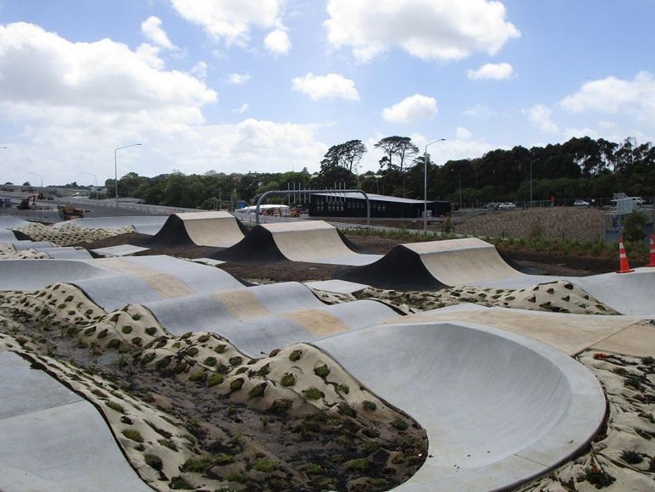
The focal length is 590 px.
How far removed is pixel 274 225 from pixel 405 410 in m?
19.3

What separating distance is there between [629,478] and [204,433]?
4.40 meters

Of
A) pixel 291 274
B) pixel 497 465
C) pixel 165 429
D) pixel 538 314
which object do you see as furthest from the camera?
pixel 291 274

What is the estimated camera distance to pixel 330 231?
27400mm

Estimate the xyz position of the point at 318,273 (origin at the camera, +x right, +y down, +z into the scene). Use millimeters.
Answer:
(-318, 934, 19826)

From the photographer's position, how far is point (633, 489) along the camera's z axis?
4.51 meters

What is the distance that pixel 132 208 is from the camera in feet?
203

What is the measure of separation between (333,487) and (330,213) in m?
50.2

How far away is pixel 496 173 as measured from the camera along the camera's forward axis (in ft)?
246

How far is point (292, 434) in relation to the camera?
22.7ft

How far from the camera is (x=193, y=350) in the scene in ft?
31.4

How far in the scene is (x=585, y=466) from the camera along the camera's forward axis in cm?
483

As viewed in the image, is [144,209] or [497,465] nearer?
[497,465]

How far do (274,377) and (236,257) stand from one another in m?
16.1

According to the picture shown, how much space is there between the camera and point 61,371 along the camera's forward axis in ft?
24.7

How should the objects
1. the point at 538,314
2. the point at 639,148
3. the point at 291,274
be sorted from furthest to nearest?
the point at 639,148 → the point at 291,274 → the point at 538,314

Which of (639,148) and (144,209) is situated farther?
(639,148)

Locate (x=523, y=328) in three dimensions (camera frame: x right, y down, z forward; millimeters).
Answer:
(3004, 1269, 9054)

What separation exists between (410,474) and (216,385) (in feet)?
12.0

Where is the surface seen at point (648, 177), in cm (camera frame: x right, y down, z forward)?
(3324, -706, 6136)

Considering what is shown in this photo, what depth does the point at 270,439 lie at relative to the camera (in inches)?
268

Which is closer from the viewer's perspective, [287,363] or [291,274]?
[287,363]

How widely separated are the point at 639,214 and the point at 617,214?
9.35 feet
